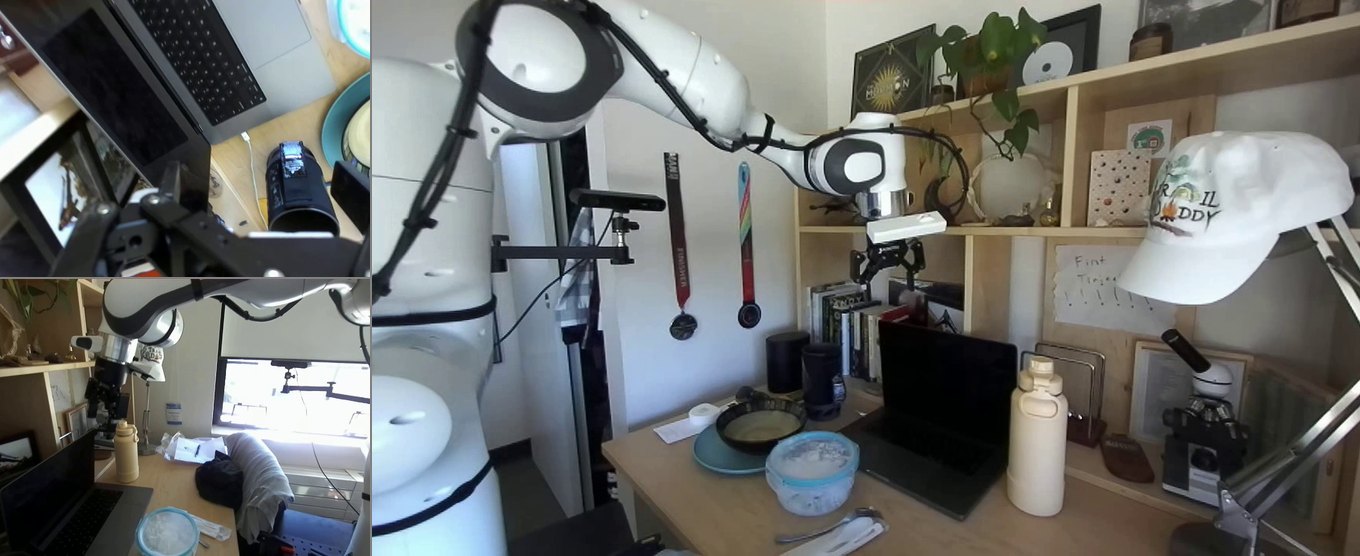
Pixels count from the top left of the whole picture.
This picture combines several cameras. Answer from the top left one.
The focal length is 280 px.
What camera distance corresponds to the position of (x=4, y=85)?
1.818 ft

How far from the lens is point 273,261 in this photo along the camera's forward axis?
0.074 m

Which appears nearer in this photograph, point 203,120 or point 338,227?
point 338,227

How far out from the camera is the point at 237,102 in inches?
19.86

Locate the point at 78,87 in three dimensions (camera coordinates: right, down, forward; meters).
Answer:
(-0.105, -0.050, 0.288)

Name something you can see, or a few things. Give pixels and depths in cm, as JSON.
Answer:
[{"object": "cup", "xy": [295, 181], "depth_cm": 41.7}]

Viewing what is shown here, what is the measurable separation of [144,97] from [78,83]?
0.452ft

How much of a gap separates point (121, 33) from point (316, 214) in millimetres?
421

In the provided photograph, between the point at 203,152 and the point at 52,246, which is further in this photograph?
the point at 203,152

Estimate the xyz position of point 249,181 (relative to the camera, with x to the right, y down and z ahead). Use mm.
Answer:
(140, 93, 600)

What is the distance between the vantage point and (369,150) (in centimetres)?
49.3

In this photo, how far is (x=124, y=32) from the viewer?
1.544 feet

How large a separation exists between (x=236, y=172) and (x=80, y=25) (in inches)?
15.74

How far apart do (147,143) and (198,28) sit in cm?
21.6

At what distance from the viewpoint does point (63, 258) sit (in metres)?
0.086

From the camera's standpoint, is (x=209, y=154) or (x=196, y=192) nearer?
(x=196, y=192)

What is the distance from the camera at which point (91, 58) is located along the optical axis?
0.339m

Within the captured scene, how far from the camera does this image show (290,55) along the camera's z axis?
0.446 meters
